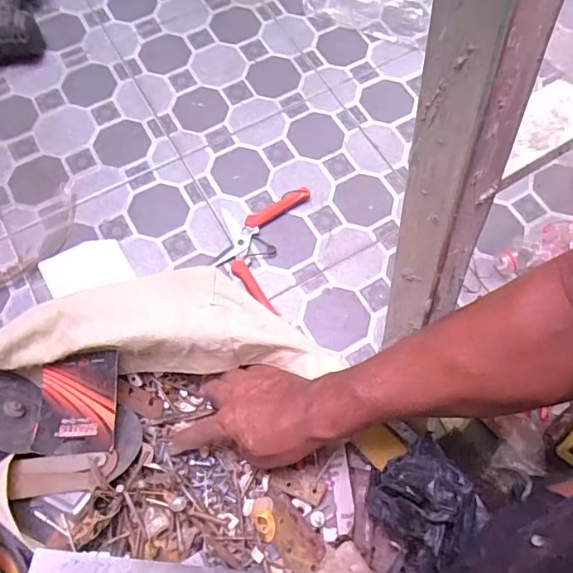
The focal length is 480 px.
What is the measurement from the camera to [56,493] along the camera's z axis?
445 mm

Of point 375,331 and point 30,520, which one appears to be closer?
point 30,520

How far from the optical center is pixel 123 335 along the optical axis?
0.47m

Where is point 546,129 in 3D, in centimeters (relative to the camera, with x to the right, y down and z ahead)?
(18.4, -11.1, 34.4)

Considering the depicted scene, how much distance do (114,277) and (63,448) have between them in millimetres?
224

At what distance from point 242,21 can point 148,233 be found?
387 mm

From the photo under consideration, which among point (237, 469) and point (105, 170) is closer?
point (237, 469)

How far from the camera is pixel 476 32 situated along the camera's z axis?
0.784 ft

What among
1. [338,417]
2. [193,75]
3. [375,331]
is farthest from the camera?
[193,75]

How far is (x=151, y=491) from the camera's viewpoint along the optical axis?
1.549 ft

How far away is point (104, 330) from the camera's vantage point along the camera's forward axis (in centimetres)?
47.1

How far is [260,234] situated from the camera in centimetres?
63.4

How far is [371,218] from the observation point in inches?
25.70

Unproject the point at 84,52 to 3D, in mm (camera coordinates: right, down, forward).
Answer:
(-309, -358, 742)

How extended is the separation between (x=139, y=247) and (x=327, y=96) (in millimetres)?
355

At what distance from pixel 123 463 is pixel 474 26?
0.45m

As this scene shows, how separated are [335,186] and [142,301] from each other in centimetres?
31.3

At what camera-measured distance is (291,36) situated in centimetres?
76.1

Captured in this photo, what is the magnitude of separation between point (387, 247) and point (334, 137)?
0.19 m

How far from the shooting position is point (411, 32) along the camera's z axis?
0.77 meters

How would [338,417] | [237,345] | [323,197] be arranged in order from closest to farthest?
[338,417] < [237,345] < [323,197]

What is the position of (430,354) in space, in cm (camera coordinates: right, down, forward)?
(11.2, 5.3, 37.8)

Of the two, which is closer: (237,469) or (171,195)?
(237,469)
